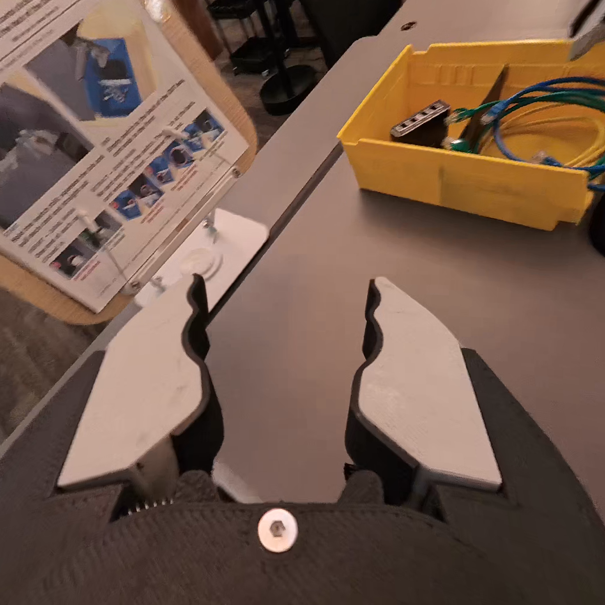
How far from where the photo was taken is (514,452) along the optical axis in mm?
66

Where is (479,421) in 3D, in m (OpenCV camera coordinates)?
(0.037, 0.025, 0.073)

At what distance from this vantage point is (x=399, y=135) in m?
0.476

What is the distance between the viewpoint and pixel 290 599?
4.4 centimetres

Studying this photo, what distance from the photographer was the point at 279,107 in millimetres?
1964

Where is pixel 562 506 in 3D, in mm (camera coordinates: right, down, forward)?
(44, 34, 59)

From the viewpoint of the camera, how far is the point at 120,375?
3.14 inches

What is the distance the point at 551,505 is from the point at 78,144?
0.427 metres

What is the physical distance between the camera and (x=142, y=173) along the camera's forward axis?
36.7cm

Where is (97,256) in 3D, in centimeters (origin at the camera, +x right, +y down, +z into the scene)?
(-22.7, -5.2, 35.3)

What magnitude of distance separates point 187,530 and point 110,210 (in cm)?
38.7

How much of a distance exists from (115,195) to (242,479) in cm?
34.8

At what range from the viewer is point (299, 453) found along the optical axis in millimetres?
371

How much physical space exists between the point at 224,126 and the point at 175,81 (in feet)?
0.229

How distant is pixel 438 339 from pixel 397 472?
4.1 cm

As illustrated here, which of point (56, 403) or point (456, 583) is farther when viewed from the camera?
point (56, 403)

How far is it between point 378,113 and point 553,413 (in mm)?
452

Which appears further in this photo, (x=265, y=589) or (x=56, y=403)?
(x=56, y=403)

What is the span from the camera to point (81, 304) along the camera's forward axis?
354 millimetres

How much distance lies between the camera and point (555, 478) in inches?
2.47
